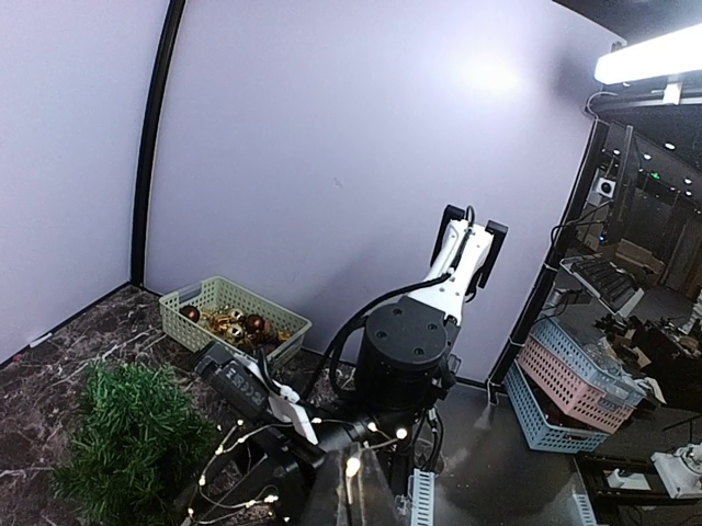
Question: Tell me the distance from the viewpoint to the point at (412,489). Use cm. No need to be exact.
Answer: ~56 centimeters.

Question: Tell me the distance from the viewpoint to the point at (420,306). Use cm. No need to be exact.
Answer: ~27 centimeters.

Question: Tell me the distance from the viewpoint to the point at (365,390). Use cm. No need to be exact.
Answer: ~26 centimeters.

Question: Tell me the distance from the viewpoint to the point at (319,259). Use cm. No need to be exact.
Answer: ~88 centimeters.

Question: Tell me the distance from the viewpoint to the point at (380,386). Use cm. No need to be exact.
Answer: ~25 centimeters.

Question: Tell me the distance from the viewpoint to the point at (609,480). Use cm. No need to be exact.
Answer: ~61 centimeters.

